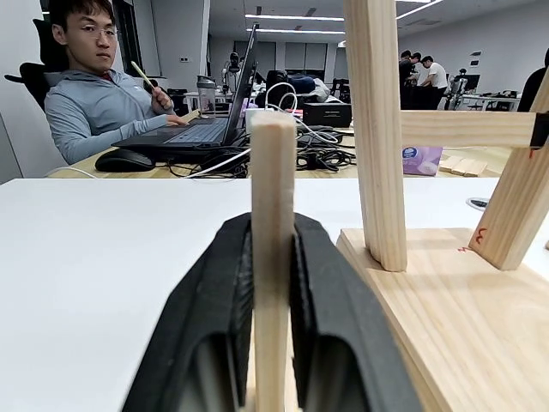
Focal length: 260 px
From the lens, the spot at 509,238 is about 0.202 m away.
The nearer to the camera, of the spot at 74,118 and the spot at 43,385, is the spot at 43,385.
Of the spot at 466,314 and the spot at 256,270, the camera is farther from the spot at 466,314.
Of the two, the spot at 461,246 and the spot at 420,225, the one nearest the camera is the spot at 461,246.
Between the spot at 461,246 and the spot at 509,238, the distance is 0.036 m.
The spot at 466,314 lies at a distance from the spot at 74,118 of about 1.108 m.
